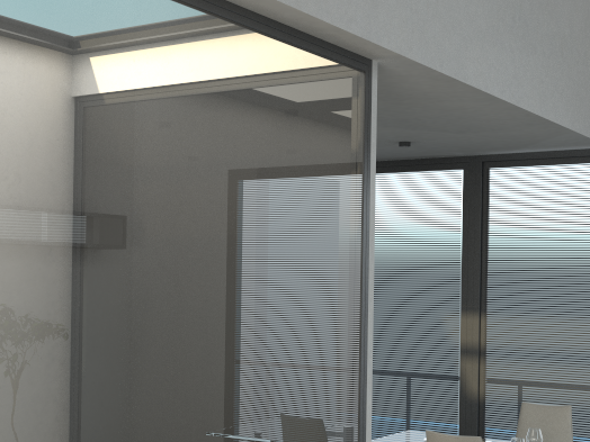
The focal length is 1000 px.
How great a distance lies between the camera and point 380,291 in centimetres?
802

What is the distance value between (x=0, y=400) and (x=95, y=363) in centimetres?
37

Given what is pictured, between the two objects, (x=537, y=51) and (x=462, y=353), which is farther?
(x=462, y=353)

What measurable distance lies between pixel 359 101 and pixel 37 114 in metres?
1.87

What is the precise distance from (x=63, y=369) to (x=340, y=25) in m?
1.79

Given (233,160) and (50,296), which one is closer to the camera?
(50,296)

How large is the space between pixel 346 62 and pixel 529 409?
10.6 feet

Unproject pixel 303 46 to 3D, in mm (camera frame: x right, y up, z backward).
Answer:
(31, 673, -3911)

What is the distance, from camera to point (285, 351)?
377 cm

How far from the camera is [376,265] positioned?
26.5 ft

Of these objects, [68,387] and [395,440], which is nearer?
[68,387]

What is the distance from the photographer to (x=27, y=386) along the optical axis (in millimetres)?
2664

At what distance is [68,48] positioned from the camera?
283cm

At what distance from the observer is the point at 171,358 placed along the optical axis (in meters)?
3.19

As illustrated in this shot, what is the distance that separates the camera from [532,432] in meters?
5.94

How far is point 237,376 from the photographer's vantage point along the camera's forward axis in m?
3.50

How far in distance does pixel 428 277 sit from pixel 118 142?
5.12 metres

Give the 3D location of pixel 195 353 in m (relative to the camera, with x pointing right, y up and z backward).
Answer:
(-0.33, -0.44, -3.30)

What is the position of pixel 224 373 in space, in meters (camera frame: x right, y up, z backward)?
(-0.24, -0.53, -3.44)

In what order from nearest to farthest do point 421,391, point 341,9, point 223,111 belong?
1. point 223,111
2. point 341,9
3. point 421,391

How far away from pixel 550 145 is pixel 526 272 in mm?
965

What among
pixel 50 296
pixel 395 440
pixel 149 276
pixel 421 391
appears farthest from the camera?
pixel 421 391

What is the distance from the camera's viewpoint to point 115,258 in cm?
298
